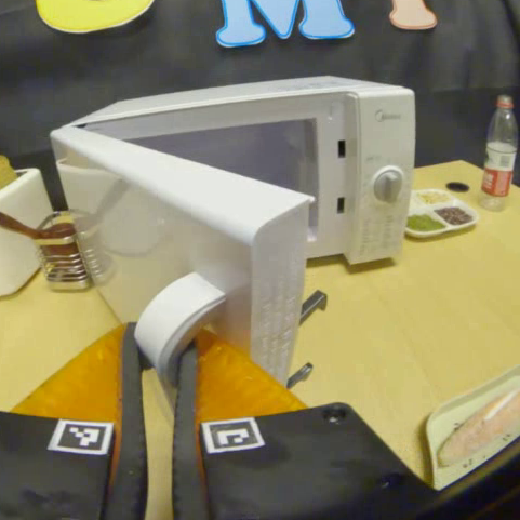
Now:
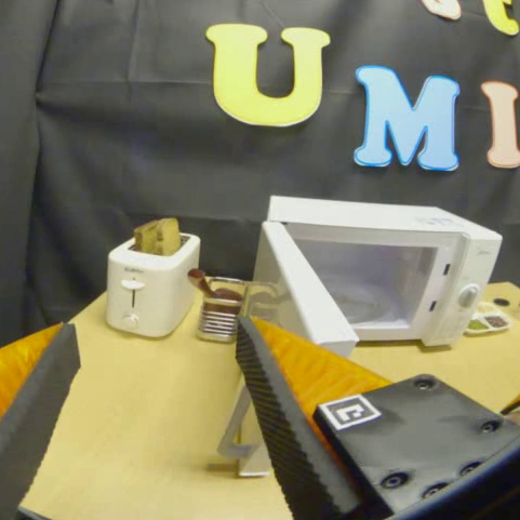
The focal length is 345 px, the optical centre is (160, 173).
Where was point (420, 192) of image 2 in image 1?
[311, 66]
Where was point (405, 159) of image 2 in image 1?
[283, 32]
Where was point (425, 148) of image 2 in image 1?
[305, 17]
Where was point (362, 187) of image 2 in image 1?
[236, 72]
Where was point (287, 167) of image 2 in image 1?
[139, 69]
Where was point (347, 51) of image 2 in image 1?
out of view
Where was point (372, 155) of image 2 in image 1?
[238, 33]
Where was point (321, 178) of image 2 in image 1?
[182, 72]
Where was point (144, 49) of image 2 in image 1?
out of view
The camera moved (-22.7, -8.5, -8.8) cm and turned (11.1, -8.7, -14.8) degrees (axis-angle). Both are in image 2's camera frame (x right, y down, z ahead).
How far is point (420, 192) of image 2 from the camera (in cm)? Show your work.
Match in image 1: (311, 66)
Lens distortion: too large to triangulate
Estimated depth: about 81.1 cm
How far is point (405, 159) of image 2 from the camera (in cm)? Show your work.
Match in image 1: (283, 32)
Lens distortion: too large to triangulate
Estimated depth: about 81.9 cm
